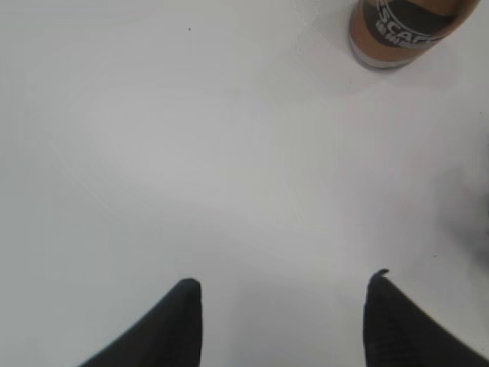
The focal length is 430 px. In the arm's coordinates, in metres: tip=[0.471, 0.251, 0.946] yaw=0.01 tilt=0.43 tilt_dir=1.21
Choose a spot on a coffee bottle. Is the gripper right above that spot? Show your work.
Coffee bottle: at (407, 30)
Going straight down, the gripper lands at: (237, 249)
Offset right in the picture ~ 0.092 m
Offset up in the picture ~ 0.133 m
Picture right, in the arm's axes = (cos(yaw), sin(yaw)) = (cos(0.01), sin(0.01)) = (1.000, 0.010)
Picture up, in the arm's axes = (-sin(yaw), cos(yaw)) = (-0.010, 1.000)
Move = offset right * picture right + offset up * picture up = 0.092 * (1.000, 0.010) + 0.133 * (-0.010, 1.000) = (0.091, 0.134) m
Target = tip + move = (0.471, 0.251) + (0.091, 0.134) = (0.562, 0.385) m
Length of the move = sqrt(0.091**2 + 0.134**2) = 0.162 m
Lined up (within 0.02 m)? 0.162 >= 0.02, so no
